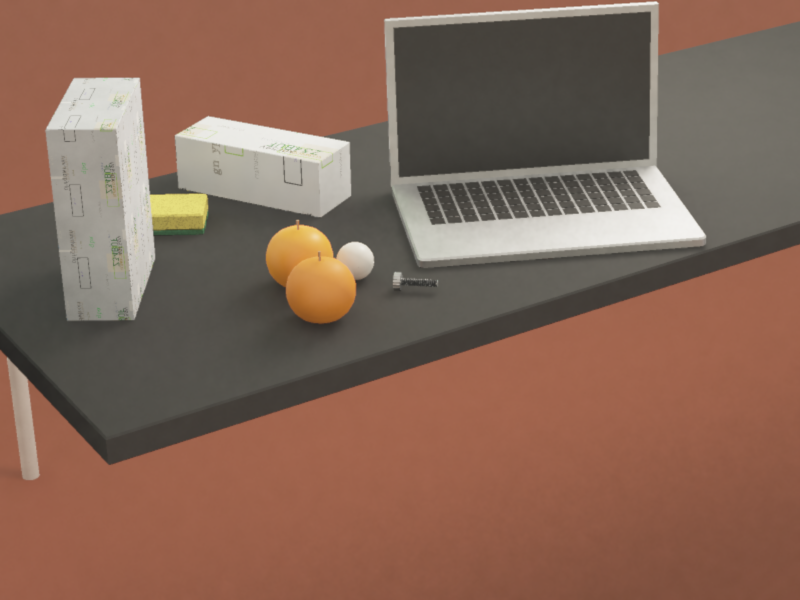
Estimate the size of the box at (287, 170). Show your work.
True size ≈ 21.1 cm
Endpoints: (176, 151), (350, 182)
Size in pixels = √((350 - 176)² + (182 - 151)²) = 177 px
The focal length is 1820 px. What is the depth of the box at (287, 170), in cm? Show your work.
Depth = focal length × true size / size in pixels = 1820 × 21.1 / 177 = 217.0 cm
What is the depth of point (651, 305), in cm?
358.6
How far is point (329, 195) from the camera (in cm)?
208.4
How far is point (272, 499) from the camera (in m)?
2.979
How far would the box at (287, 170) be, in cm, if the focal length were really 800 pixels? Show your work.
Depth = focal length × true size / size in pixels = 800 × 21.1 / 177 = 95.4 cm
